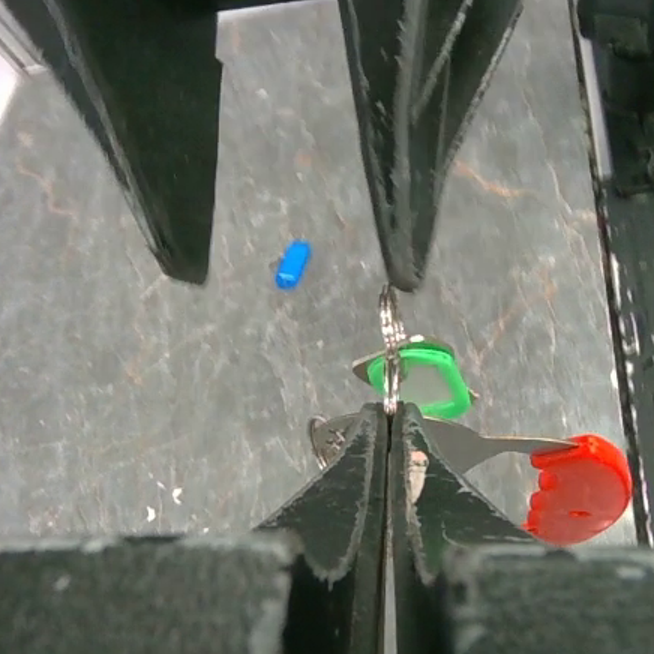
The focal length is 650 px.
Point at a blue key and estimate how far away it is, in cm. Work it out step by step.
Pixel: (291, 264)
Edges: (282, 289), (302, 242)
Size in the image = √((302 − 282)² + (289 − 242)²) = 51 px
Real size ≈ 4.7 cm
Depth = focal length × real size / size in the image = 650 × 4.7 / 51 = 59.9 cm
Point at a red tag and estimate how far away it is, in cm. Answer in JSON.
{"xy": [575, 488], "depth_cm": 17.8}
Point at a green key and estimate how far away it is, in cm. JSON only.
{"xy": [431, 377], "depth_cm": 16.3}
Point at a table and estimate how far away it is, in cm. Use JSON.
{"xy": [53, 365], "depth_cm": 59.1}
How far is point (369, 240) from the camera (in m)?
0.561
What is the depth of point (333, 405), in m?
0.494
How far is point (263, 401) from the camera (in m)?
0.513
